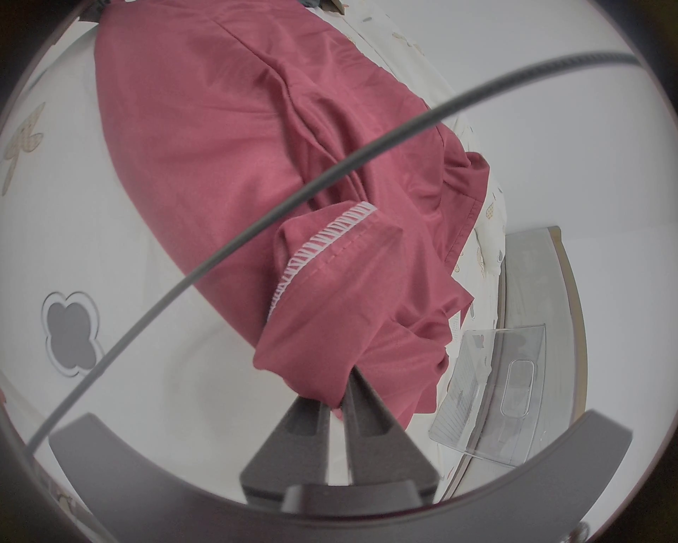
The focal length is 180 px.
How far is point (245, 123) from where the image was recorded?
3.27 inches

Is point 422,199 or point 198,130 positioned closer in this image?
point 198,130

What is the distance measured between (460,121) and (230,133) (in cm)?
55.4

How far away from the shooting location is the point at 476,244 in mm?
429

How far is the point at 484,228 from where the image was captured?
40.7 centimetres

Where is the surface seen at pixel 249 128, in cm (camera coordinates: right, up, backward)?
(-5.3, 8.5, -8.5)

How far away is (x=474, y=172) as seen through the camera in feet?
0.699

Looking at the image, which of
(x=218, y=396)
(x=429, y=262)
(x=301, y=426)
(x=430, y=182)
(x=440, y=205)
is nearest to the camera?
(x=301, y=426)

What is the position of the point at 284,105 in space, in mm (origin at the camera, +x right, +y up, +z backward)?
(-37, 113, -95)

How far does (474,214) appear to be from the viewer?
0.238 metres

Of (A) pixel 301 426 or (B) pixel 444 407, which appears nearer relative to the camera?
(A) pixel 301 426

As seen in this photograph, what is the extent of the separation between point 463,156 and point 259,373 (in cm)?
35.0

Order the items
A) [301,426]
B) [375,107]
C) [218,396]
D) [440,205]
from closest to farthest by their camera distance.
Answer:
[301,426], [218,396], [375,107], [440,205]

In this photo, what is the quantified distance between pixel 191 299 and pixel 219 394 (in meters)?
0.051

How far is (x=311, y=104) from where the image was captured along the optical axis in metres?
0.107

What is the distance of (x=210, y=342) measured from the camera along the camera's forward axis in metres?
0.075

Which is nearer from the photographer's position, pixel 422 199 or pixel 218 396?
pixel 218 396

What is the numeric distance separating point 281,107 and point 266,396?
0.182 meters

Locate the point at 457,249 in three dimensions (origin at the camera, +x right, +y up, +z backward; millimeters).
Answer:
(188, 36, -256)

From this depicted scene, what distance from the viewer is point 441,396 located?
220 millimetres

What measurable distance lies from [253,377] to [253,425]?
31 millimetres

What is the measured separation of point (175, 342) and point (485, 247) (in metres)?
0.627

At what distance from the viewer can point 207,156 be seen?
7.3 cm
